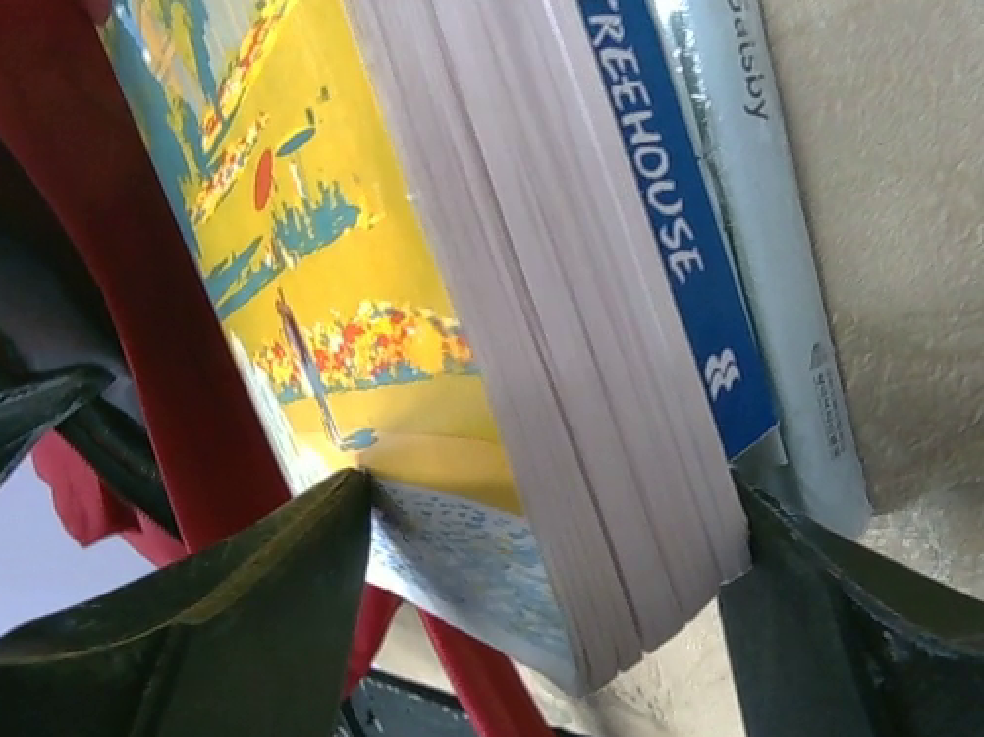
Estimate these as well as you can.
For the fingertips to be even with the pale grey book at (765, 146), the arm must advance 3.1 centimetres.
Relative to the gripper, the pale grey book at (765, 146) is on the right.
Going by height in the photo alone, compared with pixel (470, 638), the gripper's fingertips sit higher.
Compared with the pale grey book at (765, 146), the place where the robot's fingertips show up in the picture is lower.
